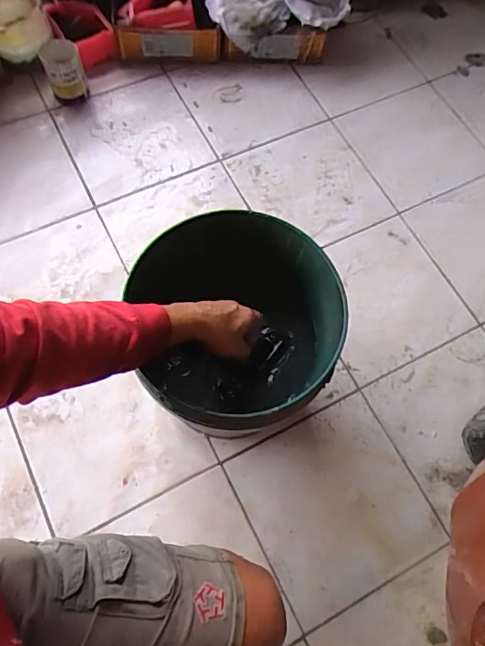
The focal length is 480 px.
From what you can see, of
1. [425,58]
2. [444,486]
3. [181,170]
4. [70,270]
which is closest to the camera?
[444,486]

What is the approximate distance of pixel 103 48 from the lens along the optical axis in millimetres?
1157

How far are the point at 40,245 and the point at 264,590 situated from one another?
0.780 m

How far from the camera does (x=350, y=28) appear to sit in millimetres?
1350

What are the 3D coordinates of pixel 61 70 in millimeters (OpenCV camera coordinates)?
(-399, -560, 1057)

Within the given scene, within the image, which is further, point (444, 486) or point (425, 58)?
point (425, 58)

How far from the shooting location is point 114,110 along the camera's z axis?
113.9 cm

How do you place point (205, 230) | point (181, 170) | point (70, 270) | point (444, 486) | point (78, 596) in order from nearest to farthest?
1. point (78, 596)
2. point (205, 230)
3. point (444, 486)
4. point (70, 270)
5. point (181, 170)

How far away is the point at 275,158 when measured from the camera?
1.089 metres

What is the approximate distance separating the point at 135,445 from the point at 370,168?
2.581ft

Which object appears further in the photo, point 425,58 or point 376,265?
point 425,58

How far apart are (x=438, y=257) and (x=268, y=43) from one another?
640 mm

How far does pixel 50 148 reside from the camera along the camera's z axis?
1.096 m

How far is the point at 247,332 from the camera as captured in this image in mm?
666

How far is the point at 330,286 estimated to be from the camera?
0.710 meters

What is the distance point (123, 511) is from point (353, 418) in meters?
0.440

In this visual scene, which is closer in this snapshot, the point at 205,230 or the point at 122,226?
the point at 205,230

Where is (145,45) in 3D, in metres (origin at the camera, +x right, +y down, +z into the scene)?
(-0.221, -0.632, 1.086)

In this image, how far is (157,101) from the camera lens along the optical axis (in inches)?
44.65

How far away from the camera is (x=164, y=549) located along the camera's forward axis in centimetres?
57.7

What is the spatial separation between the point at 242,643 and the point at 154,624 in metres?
0.107

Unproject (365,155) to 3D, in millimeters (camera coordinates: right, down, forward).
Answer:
(286, -390, 1110)

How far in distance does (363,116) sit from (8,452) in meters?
1.066
